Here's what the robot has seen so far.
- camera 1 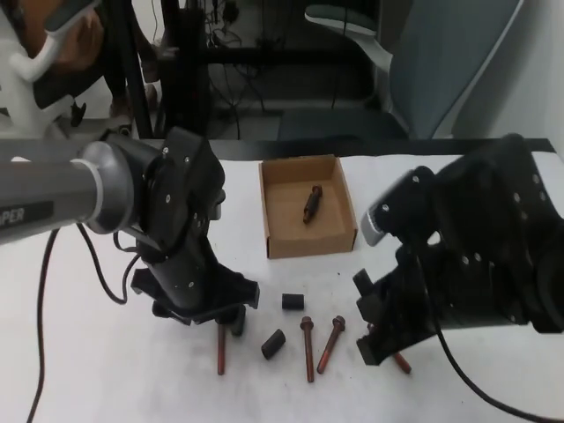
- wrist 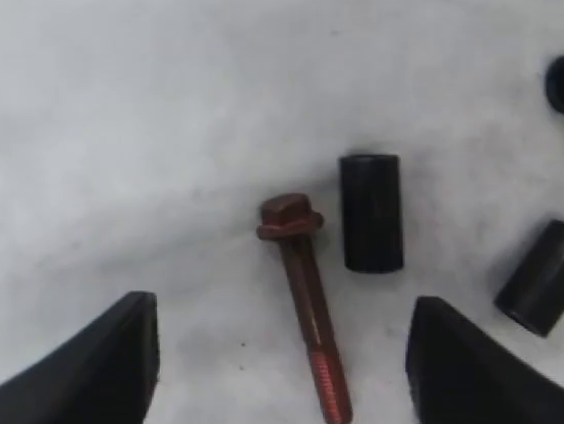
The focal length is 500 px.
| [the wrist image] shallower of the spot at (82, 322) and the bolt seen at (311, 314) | spot at (82, 322) |
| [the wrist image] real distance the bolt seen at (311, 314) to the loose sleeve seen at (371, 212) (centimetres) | 4 |
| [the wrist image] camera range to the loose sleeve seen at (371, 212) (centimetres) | 14 |
